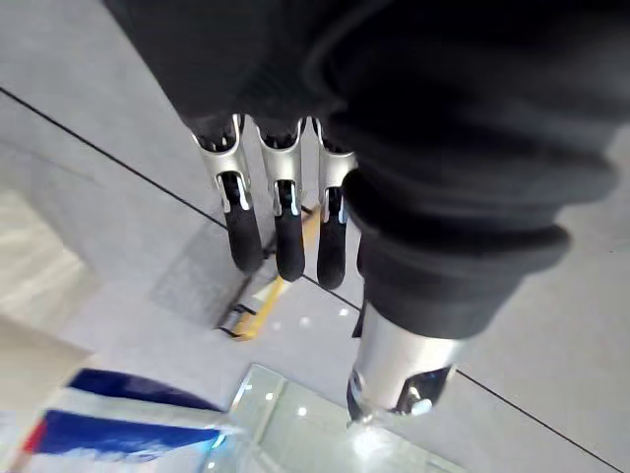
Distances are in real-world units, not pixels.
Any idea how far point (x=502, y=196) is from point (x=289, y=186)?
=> approximately 9.8 centimeters
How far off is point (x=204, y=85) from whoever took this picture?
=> approximately 6.9 centimeters
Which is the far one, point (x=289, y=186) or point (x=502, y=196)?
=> point (x=289, y=186)
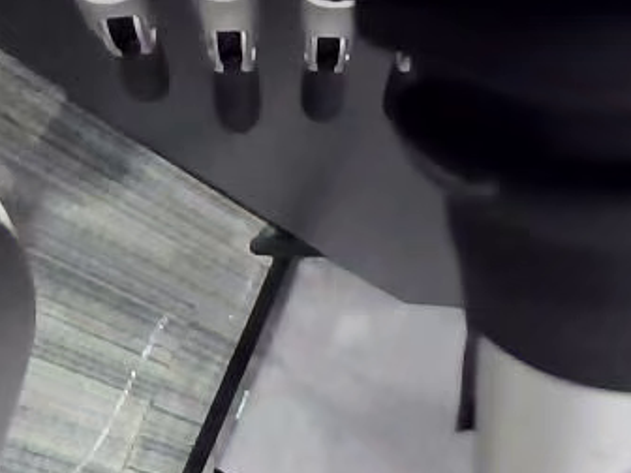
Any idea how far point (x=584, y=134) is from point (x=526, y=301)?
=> approximately 2.8 centimeters
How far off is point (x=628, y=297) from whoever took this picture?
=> approximately 7.8 centimeters
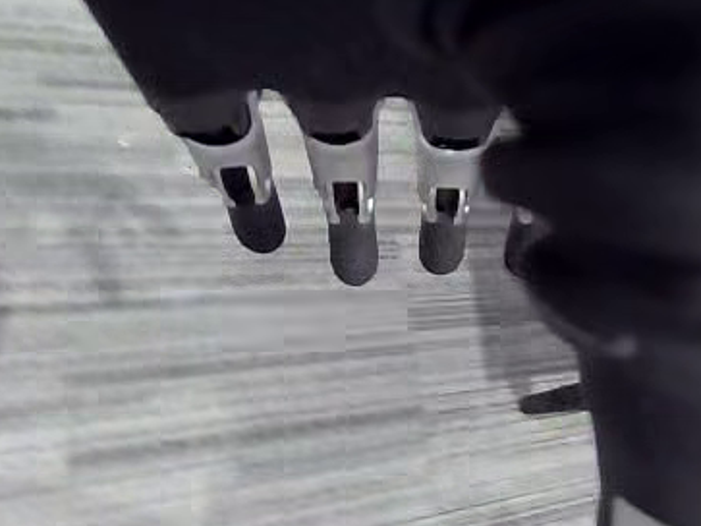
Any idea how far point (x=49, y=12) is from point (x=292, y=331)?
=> approximately 35.0 centimeters
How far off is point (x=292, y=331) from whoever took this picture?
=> approximately 57.3 centimeters
